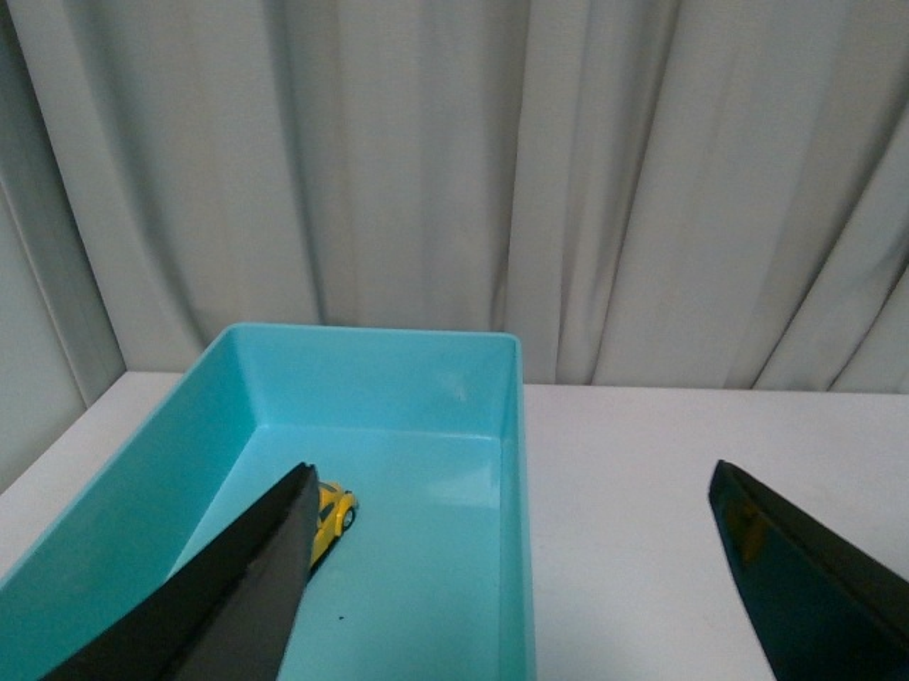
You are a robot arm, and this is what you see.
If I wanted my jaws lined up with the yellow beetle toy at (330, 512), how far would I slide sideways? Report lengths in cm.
Compared with the fingertips, the yellow beetle toy at (330, 512) sits off to the side by 9.2 centimetres left.
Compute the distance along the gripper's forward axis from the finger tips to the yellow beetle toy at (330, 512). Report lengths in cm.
In the pointing direction, the distance still to close between the jaws and the yellow beetle toy at (330, 512) is 19.9 centimetres.
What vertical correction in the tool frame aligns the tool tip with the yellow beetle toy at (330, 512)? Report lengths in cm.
In the gripper frame, the yellow beetle toy at (330, 512)'s up/down displacement from the approach line is 21.9 centimetres down.
